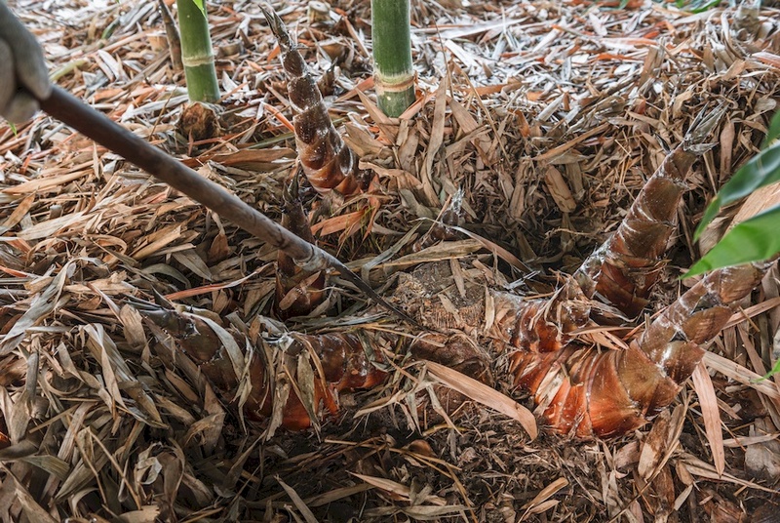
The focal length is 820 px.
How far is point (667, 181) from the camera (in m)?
1.289
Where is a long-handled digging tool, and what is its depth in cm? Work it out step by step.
Pixel: (197, 185)
Edges: (48, 98), (410, 320)
Span in pixels = sqrt((410 - 48)^2 + (320 - 98)^2) = 425 px
True span: about 50.0 cm
Distance = focal length * true span / span in pixels = 820 * 50.0 / 425 = 96.5 cm
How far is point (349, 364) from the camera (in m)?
1.399
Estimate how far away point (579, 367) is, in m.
1.392
